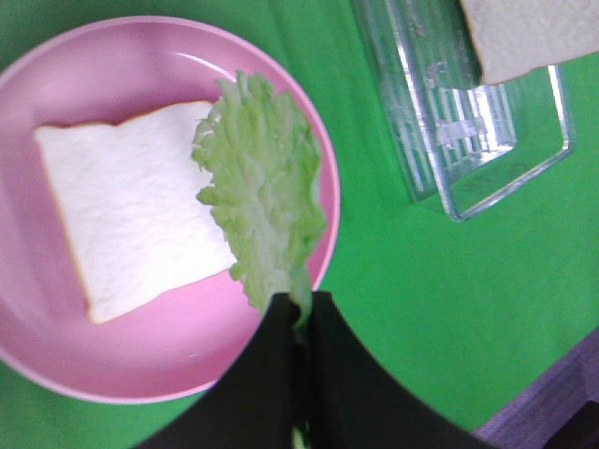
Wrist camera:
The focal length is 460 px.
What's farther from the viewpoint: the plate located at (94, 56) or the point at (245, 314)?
The point at (245, 314)
